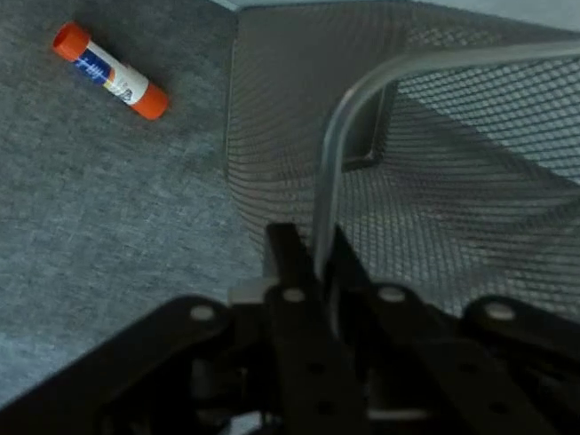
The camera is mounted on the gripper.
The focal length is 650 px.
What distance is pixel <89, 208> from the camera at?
0.59 m.
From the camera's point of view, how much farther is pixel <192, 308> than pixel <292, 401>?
0.03 m.
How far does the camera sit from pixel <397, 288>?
0.13 m.
